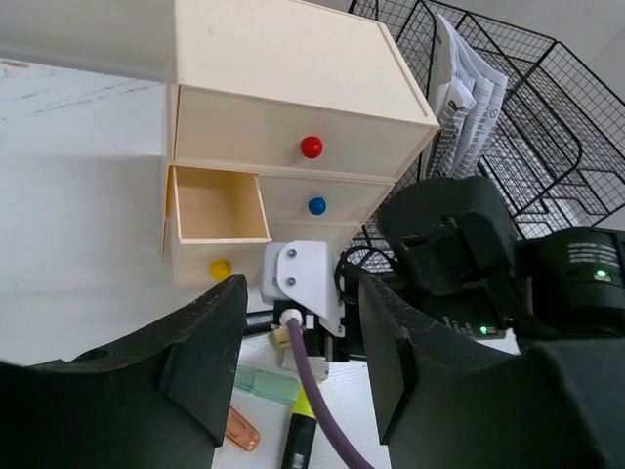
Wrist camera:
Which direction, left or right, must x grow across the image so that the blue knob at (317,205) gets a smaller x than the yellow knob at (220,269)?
Left

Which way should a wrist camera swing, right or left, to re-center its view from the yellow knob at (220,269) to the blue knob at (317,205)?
Right

